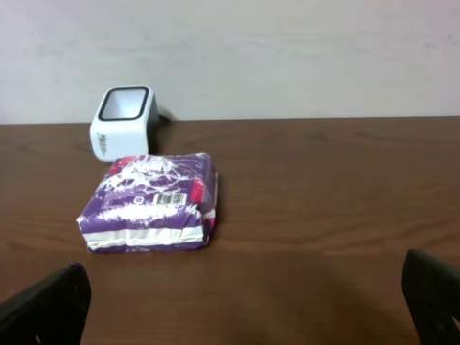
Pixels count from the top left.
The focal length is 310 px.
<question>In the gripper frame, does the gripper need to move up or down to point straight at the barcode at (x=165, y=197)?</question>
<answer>It's down.</answer>
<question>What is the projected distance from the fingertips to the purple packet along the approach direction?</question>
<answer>Something like 18.3 cm.</answer>
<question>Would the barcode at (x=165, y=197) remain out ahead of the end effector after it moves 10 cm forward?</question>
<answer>Yes</answer>
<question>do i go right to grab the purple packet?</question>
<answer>No</answer>
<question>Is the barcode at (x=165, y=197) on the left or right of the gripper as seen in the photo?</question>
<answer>I'd say left.</answer>
